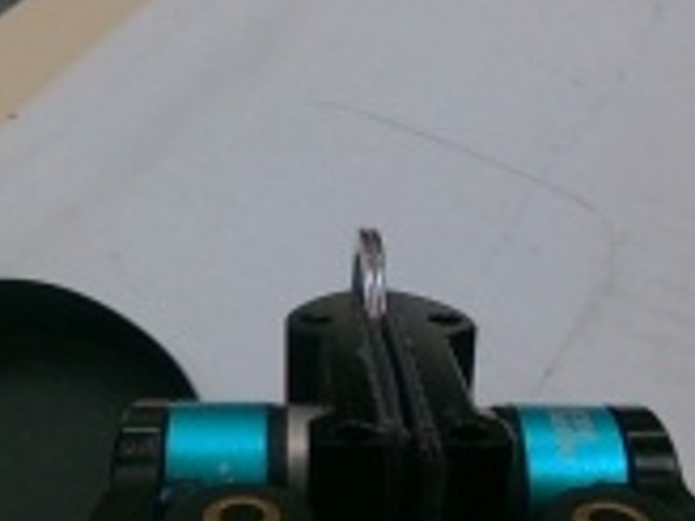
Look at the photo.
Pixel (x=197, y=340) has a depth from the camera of 0.304 meters.
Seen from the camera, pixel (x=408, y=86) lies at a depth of 0.380 meters.
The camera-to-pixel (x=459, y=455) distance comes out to 0.081 meters.
